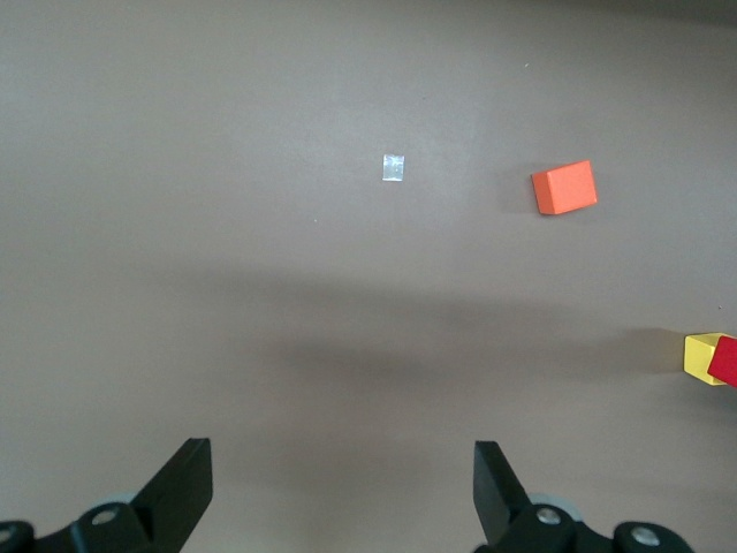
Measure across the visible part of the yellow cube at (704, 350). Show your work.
True size ≈ 5.8 cm
Edge pixels: (704, 380), (705, 334)
Apparent size = √((705 − 704)² + (380 − 334)²) = 46 px
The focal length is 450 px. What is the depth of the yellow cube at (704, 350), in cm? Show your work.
Depth = focal length × true size ÷ apparent size = 450 × 5.8 ÷ 46 = 56.7 cm
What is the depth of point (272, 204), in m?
0.54
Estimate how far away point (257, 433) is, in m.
0.59
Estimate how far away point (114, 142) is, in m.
0.53
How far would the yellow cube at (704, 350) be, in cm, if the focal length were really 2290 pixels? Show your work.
Depth = focal length × true size ÷ apparent size = 2290 × 5.8 ÷ 46 = 288.7 cm
